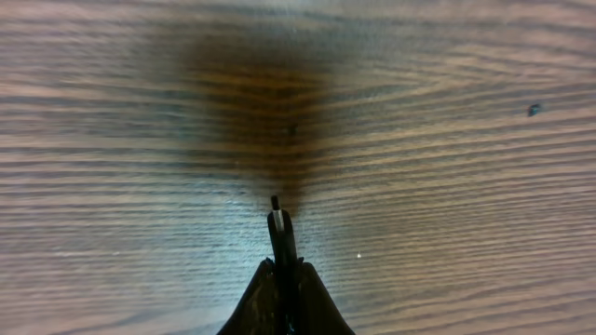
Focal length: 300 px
Q: Distance from camera: which is greater, the spot at column 124, row 278 or the spot at column 245, row 89?
A: Of the spot at column 124, row 278 and the spot at column 245, row 89, the one sitting further away is the spot at column 124, row 278.
Q: What's the distance between the spot at column 124, row 278 and the charger seen at column 277, row 221?
A: Measured point to point, the spot at column 124, row 278 and the charger seen at column 277, row 221 are 2.7 inches apart.
Q: Along the viewing direction, how far away is the charger seen at column 277, row 221?
A: The distance from the camera to the charger seen at column 277, row 221 comes out to 4.5 inches.
Q: At what distance from the camera does the spot at column 528, row 126 appear?
A: The z-distance from the camera to the spot at column 528, row 126 is 4.6 inches.
